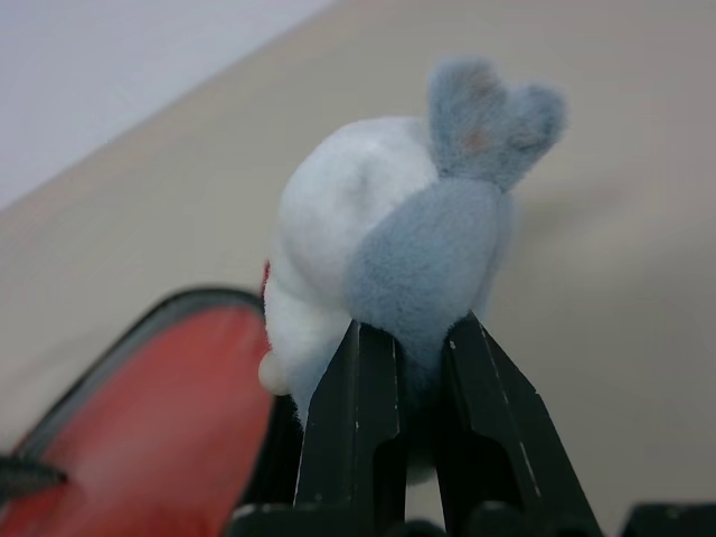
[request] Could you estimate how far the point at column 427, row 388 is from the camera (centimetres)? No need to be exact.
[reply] 7 centimetres
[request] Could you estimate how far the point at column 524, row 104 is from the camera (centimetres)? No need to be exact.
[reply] 8 centimetres
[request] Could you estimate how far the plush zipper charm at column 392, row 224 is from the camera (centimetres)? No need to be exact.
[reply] 8 centimetres
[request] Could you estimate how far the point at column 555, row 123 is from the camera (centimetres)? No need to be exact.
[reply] 9 centimetres
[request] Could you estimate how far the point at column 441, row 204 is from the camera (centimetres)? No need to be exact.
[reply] 8 centimetres
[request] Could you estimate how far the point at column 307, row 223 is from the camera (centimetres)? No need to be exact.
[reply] 9 centimetres
